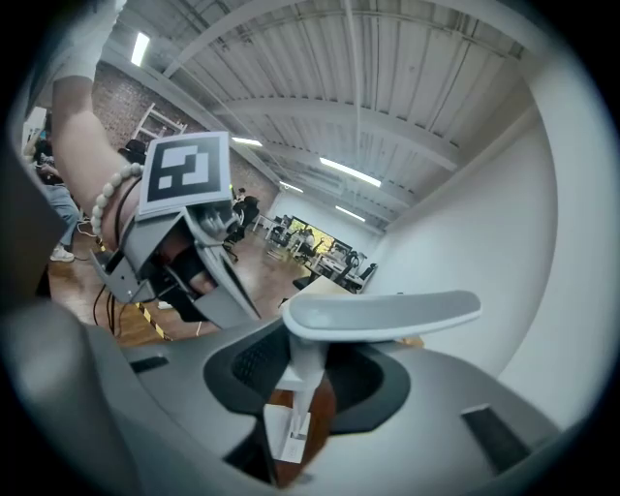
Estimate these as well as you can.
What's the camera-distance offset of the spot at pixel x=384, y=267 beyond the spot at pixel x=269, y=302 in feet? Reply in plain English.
Relative to the spot at pixel x=269, y=302, the spot at pixel x=384, y=267 is further back by 2.8 feet.

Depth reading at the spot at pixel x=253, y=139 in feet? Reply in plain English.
Measured from the camera, the spot at pixel x=253, y=139 is 11.4 feet away.

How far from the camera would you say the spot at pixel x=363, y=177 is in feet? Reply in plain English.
The spot at pixel x=363, y=177 sits 8.0 feet from the camera.

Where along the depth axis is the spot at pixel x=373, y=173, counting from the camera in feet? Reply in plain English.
The distance from the camera to the spot at pixel x=373, y=173 is 10.4 feet.

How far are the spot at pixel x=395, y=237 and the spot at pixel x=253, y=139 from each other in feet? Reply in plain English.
In the real scene, the spot at pixel x=395, y=237 and the spot at pixel x=253, y=139 are separated by 15.7 feet, point to point.

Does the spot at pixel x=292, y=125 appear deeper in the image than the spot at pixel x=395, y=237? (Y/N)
N

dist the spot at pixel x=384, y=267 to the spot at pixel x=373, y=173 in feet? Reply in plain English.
The distance separating the spot at pixel x=384, y=267 and the spot at pixel x=373, y=173 is roughly 7.5 feet.

